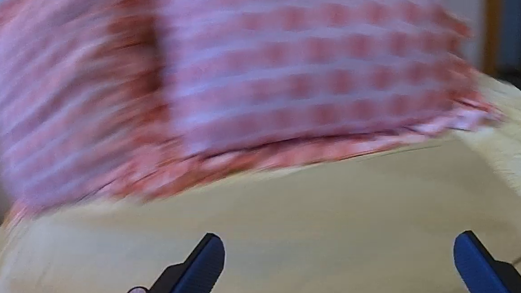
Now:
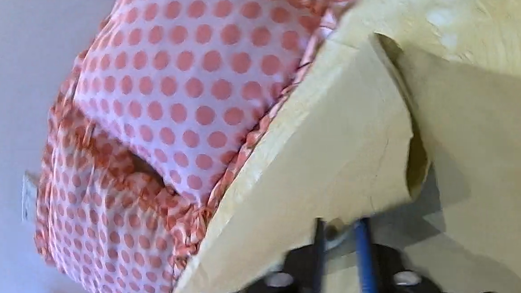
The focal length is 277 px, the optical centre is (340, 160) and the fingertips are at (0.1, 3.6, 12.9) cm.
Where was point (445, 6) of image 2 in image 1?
out of view
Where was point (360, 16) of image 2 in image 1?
[500, 145]
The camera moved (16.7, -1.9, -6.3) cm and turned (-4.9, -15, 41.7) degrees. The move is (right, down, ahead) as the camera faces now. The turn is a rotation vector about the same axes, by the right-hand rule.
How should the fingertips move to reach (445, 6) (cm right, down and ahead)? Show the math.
Same point in image 1: out of view, so can't triangulate
Estimated depth ≈ 18.1 cm
Right of the camera ≈ 8.2 cm
Down from the camera ≈ -12.0 cm
From the fingertips = (right, down, depth) − fingertips = (8.2, -12.0, 18.1) − (0.1, 3.6, 12.9) = (8.1, -15.6, 5.2) cm
Between the fingers? no
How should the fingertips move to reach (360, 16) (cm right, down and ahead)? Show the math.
Same point in image 1: (500, 145)
Lens distortion: too large to triangulate
Estimated depth ≈ 29.0 cm
Right of the camera ≈ 2.3 cm
Down from the camera ≈ -16.7 cm
From the fingertips = (right, down, depth) − fingertips = (2.3, -16.7, 29.0) − (0.1, 3.6, 12.9) = (2.2, -20.3, 16.1) cm
Between the fingers? no
